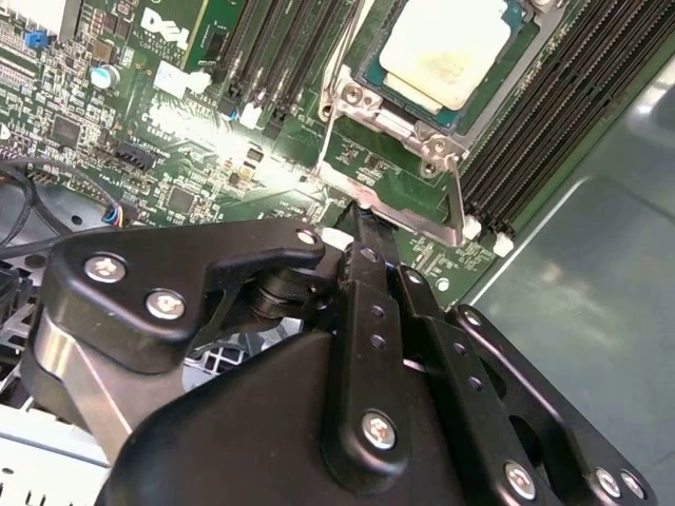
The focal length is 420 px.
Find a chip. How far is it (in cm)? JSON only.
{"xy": [64, 131], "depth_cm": 19.1}
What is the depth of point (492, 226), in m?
0.204
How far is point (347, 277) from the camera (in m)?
0.108
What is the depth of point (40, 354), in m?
0.072
